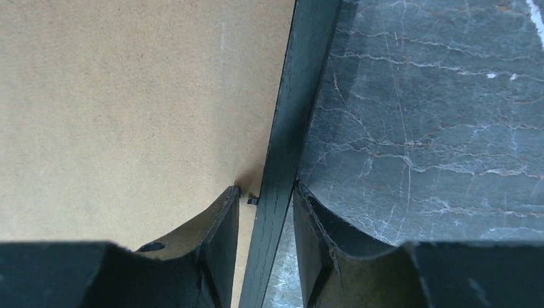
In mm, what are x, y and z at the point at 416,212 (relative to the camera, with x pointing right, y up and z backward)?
(71, -29, -145)

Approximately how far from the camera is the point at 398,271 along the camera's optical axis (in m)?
0.038

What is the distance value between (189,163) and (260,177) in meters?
0.039

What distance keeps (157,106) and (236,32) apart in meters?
0.054

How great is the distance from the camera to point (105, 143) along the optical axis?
0.532ft

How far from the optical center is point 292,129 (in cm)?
13.9

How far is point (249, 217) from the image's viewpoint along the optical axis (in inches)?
6.73

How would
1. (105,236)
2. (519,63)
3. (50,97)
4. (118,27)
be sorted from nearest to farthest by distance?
(519,63)
(118,27)
(50,97)
(105,236)

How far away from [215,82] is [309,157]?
57mm

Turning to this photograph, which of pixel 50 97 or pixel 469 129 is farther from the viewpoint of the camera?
pixel 50 97

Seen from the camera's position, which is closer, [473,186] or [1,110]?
[473,186]

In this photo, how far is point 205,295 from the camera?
7.0 centimetres

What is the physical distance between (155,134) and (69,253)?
127 mm

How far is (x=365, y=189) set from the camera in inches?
5.73

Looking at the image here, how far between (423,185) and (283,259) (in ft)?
0.304

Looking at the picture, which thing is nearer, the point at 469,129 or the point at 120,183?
the point at 469,129

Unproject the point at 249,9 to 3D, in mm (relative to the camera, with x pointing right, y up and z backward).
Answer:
(-9, 57, -117)

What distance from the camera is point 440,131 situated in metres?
0.124

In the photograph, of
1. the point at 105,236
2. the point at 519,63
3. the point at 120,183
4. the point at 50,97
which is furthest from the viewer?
the point at 105,236

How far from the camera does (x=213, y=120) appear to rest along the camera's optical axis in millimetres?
142

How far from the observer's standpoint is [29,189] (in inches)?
7.75

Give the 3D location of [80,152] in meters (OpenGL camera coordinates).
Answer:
(-0.111, 0.001, -0.169)

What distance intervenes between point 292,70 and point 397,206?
0.084 meters
